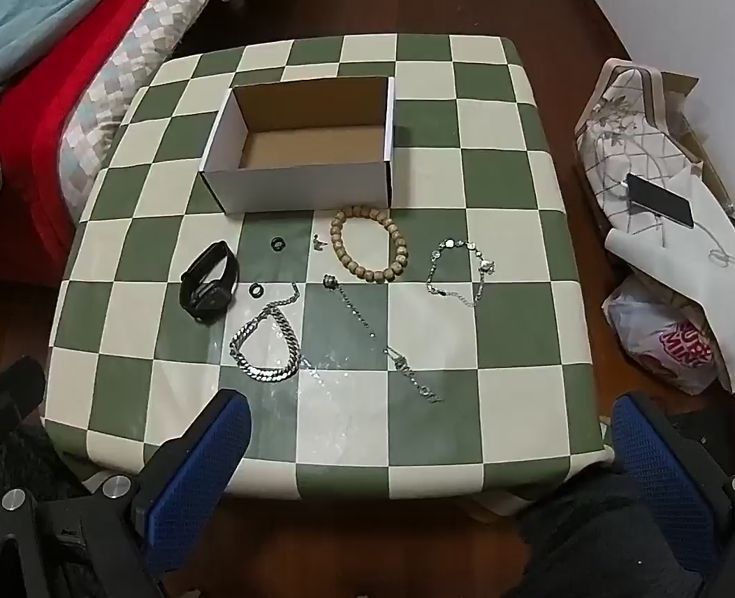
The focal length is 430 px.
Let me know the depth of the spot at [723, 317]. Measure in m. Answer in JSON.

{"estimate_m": 0.509}

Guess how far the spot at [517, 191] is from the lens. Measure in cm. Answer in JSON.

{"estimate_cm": 41.2}

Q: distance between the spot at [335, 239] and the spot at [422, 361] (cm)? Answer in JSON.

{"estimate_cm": 13.8}

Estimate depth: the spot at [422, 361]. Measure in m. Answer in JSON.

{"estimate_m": 0.358}

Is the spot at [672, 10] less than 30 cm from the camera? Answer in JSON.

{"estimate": false}

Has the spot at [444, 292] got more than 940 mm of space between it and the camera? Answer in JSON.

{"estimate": false}

